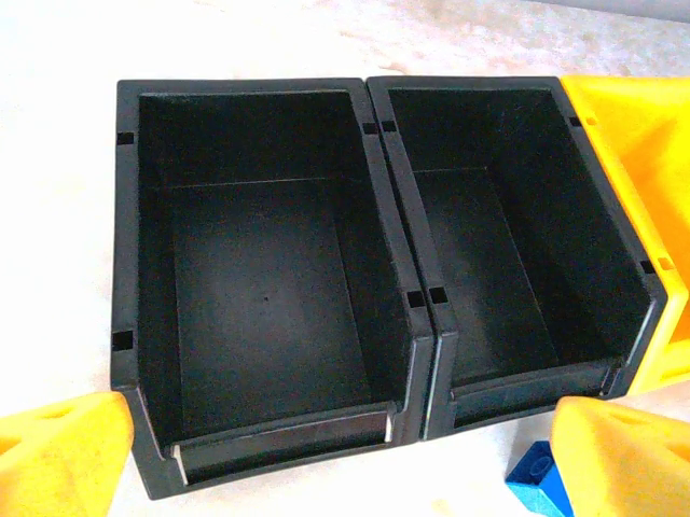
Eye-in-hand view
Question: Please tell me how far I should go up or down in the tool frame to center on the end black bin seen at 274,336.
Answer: down: 2.7 inches

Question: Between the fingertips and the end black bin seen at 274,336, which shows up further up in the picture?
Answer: the end black bin seen at 274,336

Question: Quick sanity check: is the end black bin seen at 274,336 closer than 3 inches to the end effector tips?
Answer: nope

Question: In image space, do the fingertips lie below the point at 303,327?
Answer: yep

